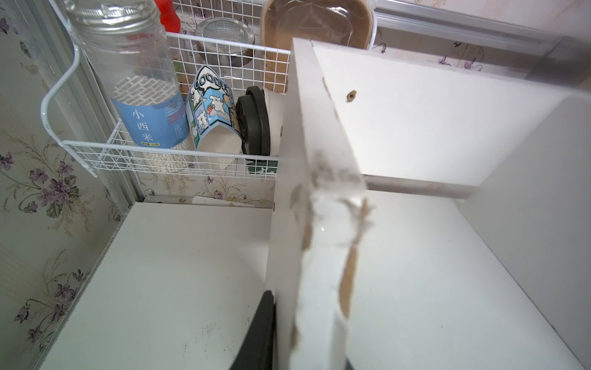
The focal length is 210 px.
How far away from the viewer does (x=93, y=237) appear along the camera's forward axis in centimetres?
39.6

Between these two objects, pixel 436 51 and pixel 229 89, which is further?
pixel 436 51

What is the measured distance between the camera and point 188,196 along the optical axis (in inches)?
20.07

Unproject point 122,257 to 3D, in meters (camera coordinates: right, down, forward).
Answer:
(-0.304, 0.126, 0.371)

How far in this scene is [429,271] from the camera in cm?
14.5

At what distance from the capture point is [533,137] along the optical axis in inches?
6.11

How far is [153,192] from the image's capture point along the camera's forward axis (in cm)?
49.8

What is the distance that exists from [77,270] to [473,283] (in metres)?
0.560

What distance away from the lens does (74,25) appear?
0.466 ft

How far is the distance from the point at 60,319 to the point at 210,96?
0.437m

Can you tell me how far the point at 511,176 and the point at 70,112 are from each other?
1.856ft

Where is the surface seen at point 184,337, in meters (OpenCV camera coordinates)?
(-0.159, 0.215, 0.306)

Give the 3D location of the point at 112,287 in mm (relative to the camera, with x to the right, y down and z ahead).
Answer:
(-293, 160, 337)

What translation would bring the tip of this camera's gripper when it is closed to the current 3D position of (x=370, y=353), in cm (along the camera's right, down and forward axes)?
(4.1, 3.3, 1.3)

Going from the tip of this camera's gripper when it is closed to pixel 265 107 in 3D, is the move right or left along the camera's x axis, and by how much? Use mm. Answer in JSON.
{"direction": "left", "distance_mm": 28}

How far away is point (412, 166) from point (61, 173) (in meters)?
0.495

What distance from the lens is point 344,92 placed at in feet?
0.418

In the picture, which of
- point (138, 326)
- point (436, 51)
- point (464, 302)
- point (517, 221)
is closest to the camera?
point (464, 302)

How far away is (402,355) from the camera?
10.9cm

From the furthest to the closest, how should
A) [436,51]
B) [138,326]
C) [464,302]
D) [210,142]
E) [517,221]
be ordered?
[436,51]
[138,326]
[210,142]
[517,221]
[464,302]

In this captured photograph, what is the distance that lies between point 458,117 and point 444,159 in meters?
0.035

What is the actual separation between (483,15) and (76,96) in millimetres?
665

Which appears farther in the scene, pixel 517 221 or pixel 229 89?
pixel 229 89

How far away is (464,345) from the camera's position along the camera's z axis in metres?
0.116

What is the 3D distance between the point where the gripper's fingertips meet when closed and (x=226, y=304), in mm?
305

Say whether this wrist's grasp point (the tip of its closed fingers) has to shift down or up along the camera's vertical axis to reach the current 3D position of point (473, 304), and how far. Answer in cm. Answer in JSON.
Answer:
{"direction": "down", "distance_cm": 2.3}
